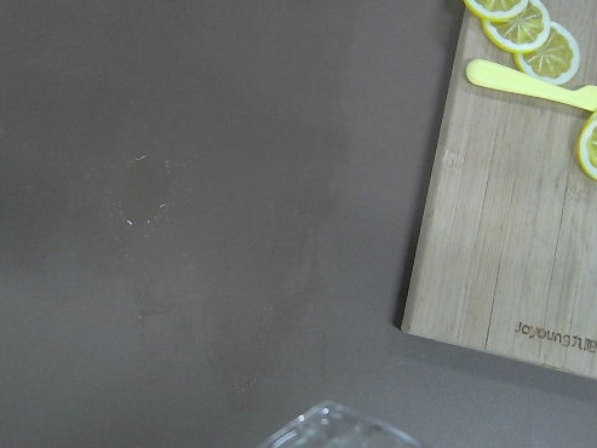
Measured from the camera, the spot at [10, 407] is 391 mm away.
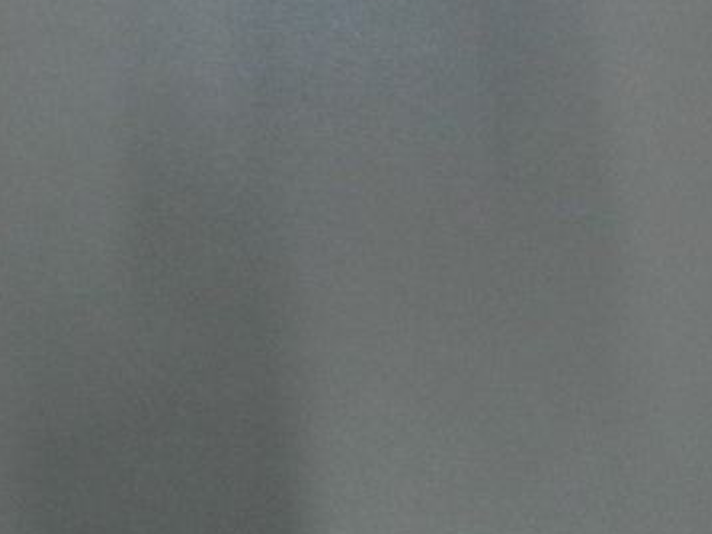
Measured from the camera, the spot at [709, 383] is 321 mm away.
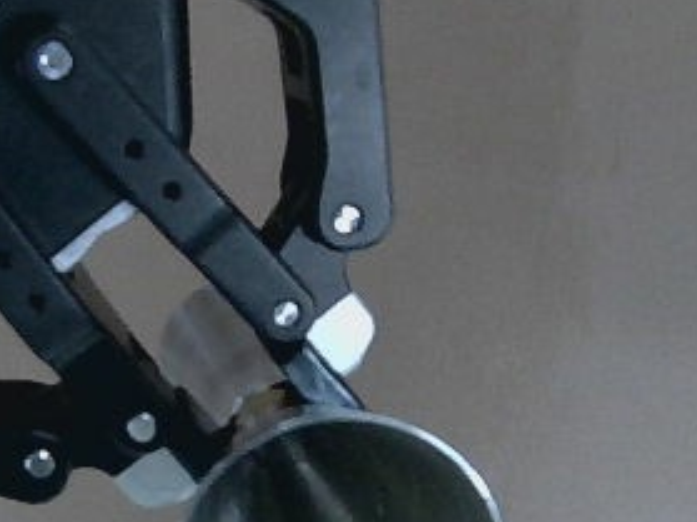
Measured from the camera, the spot at [673, 208] is 461 mm away.
